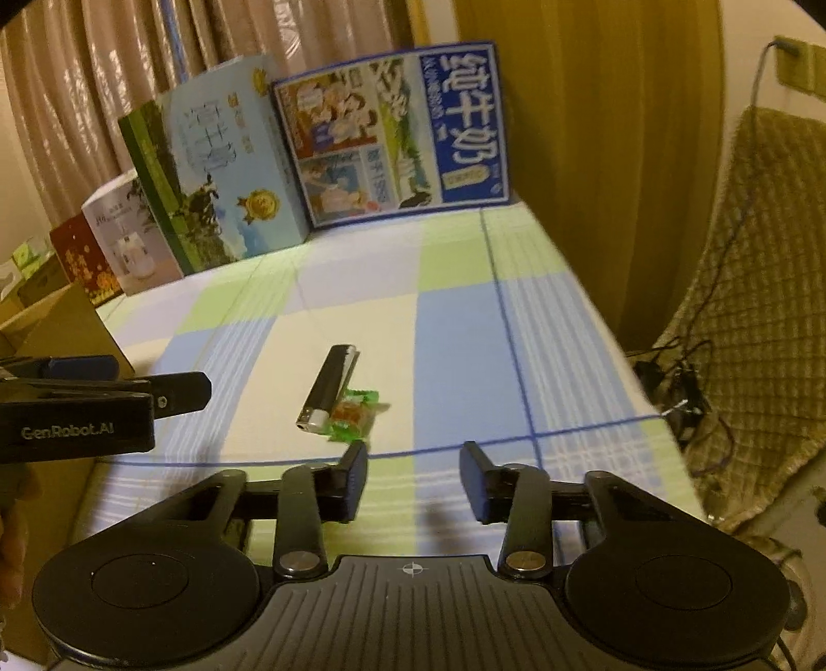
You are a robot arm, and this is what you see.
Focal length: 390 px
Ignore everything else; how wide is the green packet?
Roughly 0.029 m.
